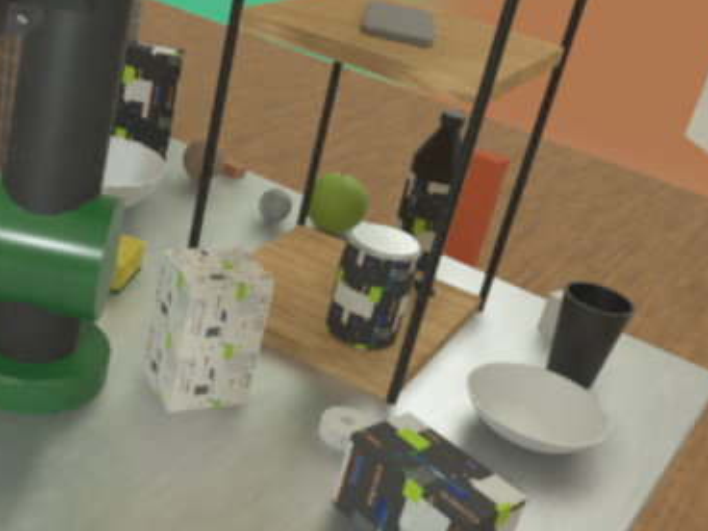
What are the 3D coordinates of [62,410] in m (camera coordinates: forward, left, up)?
(0.850, 0.245, -0.123)

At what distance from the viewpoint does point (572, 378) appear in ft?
3.634

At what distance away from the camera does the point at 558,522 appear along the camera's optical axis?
2.932 ft

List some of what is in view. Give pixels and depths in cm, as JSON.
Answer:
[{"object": "box", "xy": [206, 328], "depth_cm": 87.1}, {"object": "bottle", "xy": [429, 183], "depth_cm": 124.7}, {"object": "phone", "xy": [399, 24], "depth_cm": 99.2}]

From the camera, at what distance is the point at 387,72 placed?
904 millimetres

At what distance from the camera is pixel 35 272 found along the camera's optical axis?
0.797 metres

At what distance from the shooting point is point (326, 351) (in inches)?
40.27

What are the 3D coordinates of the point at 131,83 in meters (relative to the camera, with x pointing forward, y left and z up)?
(1.340, 0.292, 0.239)

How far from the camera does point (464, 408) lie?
3.358 ft

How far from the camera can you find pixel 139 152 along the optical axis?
1308 mm

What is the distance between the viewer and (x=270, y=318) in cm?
105.6
